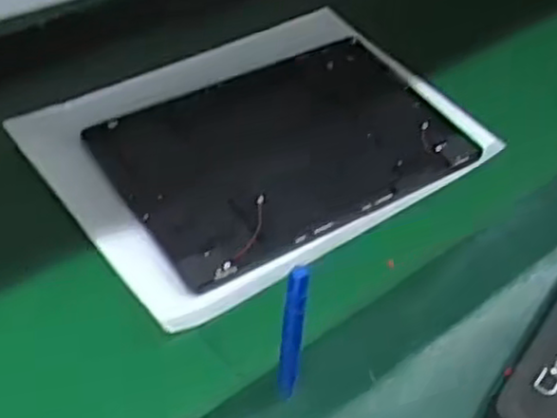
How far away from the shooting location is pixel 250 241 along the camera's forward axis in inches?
17.96

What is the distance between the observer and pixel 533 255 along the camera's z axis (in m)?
0.460

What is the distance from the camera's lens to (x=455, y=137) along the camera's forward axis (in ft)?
1.747

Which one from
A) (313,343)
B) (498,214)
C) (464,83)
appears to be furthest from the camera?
(464,83)

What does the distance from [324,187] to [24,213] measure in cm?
19.0

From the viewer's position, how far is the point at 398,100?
0.554m

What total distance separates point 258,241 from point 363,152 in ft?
0.366

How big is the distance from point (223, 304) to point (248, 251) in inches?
1.73

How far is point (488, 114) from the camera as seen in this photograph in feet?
1.978

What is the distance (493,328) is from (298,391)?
11.6cm

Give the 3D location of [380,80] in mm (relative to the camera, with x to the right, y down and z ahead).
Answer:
(77, -98, 570)

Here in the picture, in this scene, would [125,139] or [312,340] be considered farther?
[125,139]

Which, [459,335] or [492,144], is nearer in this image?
[459,335]

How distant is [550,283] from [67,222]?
0.293m

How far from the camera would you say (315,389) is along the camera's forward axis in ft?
1.285

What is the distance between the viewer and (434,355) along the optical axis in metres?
0.404

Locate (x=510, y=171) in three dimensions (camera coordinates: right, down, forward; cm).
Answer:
(16.7, -2.7, 53.8)

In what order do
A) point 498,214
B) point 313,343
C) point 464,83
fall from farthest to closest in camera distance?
1. point 464,83
2. point 498,214
3. point 313,343

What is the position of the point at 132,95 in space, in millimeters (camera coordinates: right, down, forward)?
(-102, -79, 527)

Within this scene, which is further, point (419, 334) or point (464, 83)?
point (464, 83)

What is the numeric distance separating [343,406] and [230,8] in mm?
365

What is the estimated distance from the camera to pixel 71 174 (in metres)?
0.484

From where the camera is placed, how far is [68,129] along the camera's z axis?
1.658 feet
